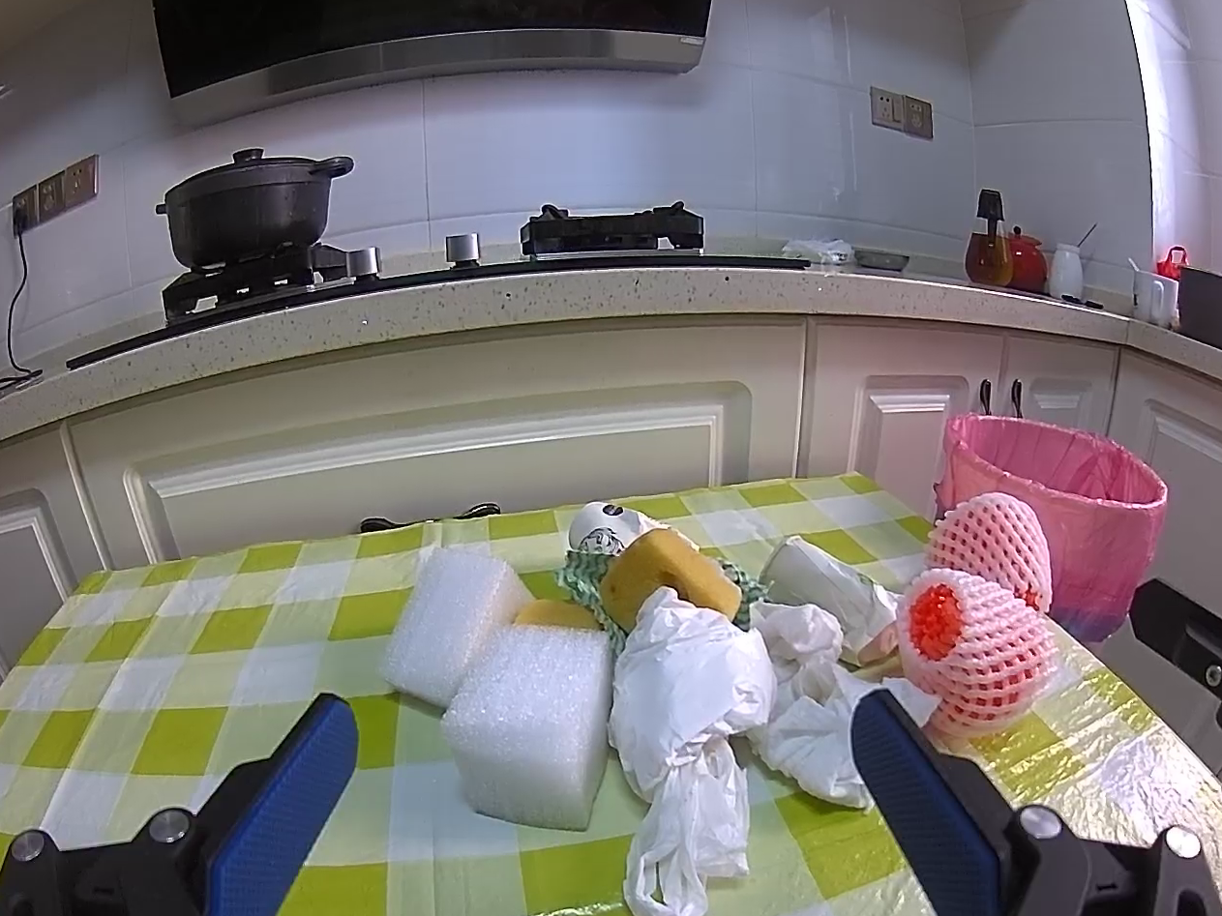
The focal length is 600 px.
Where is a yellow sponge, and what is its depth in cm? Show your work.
Position in the image: (658, 556)
Endpoints: (601, 583), (721, 570)
Size in the image = sqrt((721 - 601)^2 + (583 - 570)^2) = 121 px
True size: about 6.4 cm
Depth = focal length * true size / size in the image = 600 * 6.4 / 121 = 31.7 cm
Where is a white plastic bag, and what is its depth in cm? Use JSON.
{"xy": [691, 679], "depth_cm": 23.2}
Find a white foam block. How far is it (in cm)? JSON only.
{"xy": [523, 726], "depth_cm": 21.5}
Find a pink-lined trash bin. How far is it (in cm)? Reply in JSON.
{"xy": [1099, 504], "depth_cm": 33.2}
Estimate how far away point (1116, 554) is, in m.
0.344
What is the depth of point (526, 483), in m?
0.539
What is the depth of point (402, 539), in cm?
48.2
